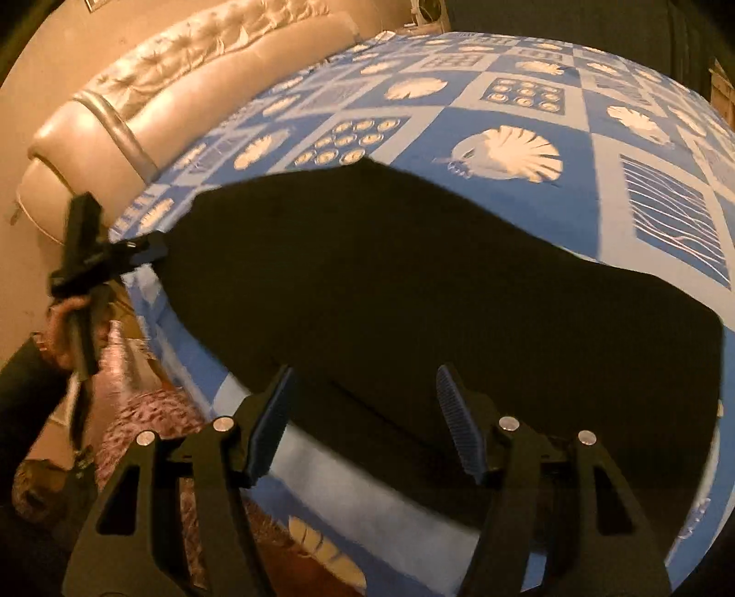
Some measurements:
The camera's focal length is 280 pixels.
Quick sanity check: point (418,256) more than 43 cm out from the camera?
no

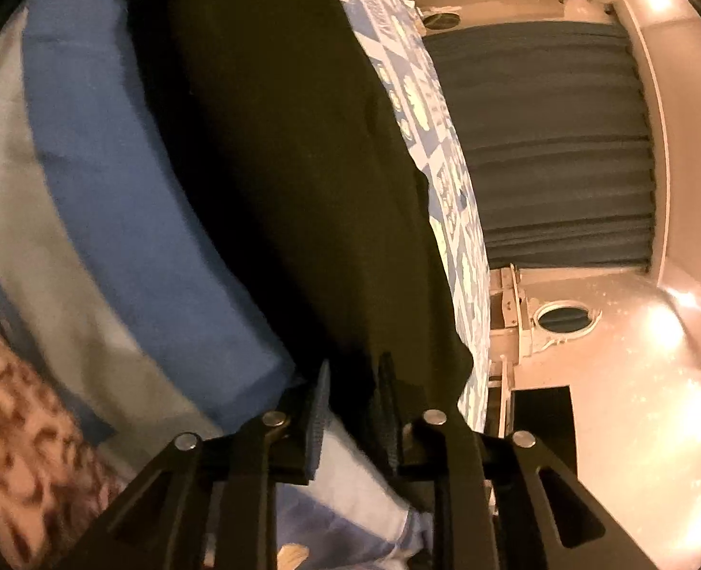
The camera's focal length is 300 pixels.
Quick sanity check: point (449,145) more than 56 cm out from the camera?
yes

